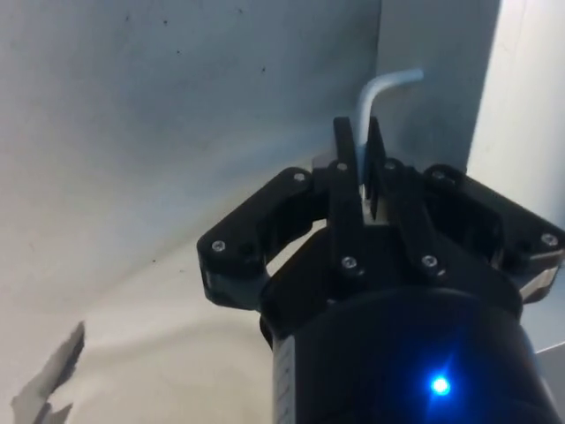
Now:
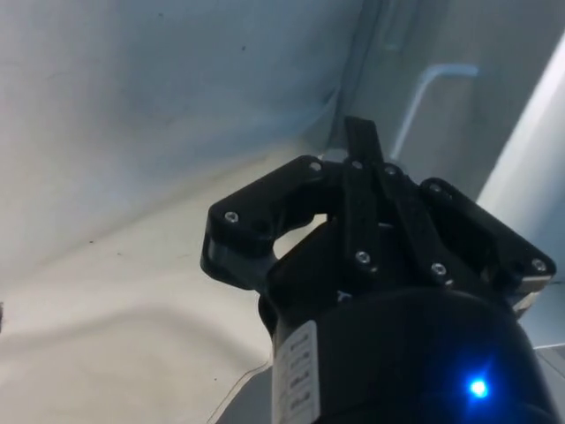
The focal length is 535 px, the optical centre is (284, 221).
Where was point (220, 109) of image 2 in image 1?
[250, 128]
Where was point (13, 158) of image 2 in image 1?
[72, 193]
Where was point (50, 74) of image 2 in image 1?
[91, 117]
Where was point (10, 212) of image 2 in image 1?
[76, 240]
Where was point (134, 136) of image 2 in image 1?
[174, 162]
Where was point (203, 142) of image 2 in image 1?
[240, 160]
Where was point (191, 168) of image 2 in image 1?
[232, 185]
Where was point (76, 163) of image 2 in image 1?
[126, 192]
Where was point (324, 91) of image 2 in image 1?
[353, 96]
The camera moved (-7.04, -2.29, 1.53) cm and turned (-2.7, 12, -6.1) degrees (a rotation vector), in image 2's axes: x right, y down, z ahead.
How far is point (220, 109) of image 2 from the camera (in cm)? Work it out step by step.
In image 1: (250, 128)
Lens distortion: small
With the camera's turn undone = (250, 128) rotated by (2.7, -12, 6.1) degrees = (146, 89)
Disparity in x = 146 - 220 = -74 px
Pixels from centre = 146 - 284 = -138 px
Depth = (focal length * move right - pixels from centre * move ahead) / disparity = (535 * (-7.04) - (-138) * 1.53) / (-74) = (-3766.4 - (-211.14)) / (-74) = -3555.26 / (-74) = 48.0 cm
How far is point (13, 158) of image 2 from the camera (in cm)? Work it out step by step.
In image 1: (72, 193)
Lens distortion: small
With the camera's turn undone = (72, 193) rotated by (2.7, -12, 6.1) degrees = (-67, 131)
Disparity in x = -67 - 13 = -80 px
Pixels from centre = -67 - 284 = -351 px
Depth = (focal length * move right - pixels from centre * move ahead) / disparity = (535 * (-7.04) - (-351) * 1.53) / (-80) = (-3766.4 - (-537.03)) / (-80) = -3229.37 / (-80) = 40.4 cm
